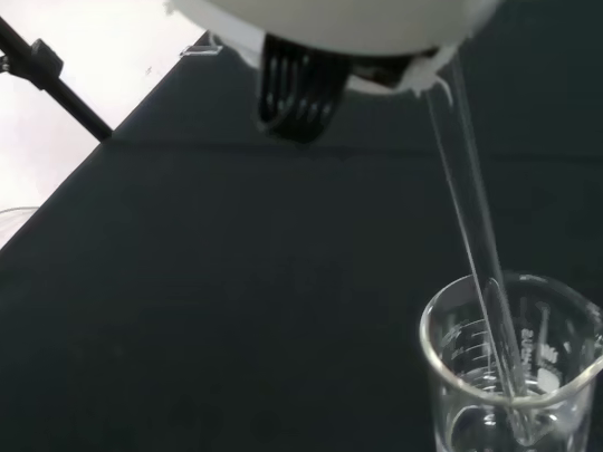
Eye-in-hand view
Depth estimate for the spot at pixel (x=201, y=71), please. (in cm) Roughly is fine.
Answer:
Maybe 71 centimetres.
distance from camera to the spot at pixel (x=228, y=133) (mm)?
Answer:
Roughly 607 millimetres from the viewpoint.
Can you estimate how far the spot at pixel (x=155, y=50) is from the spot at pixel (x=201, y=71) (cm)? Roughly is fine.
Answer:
It's about 194 centimetres.
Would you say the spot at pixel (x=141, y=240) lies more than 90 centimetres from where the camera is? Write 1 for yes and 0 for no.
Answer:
0
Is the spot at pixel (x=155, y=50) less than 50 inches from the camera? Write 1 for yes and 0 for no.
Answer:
0
